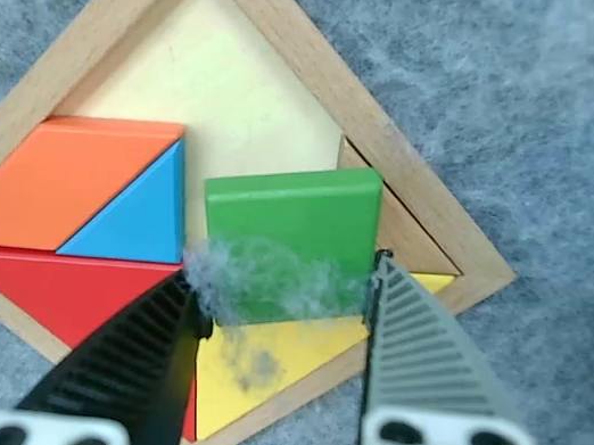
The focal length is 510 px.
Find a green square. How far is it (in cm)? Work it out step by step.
Pixel: (297, 232)
Edges: (228, 251), (375, 240)
Size in pixels = √((375 - 228)² + (251 - 240)²) = 147 px
True size ≈ 3.0 cm
Depth = focal length · true size / size in pixels = 510 · 3.0 / 147 = 10.4 cm
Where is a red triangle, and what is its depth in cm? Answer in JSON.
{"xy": [69, 294], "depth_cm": 14.2}
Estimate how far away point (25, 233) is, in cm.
13.5
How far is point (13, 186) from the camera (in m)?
0.130
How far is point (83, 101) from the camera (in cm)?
12.6
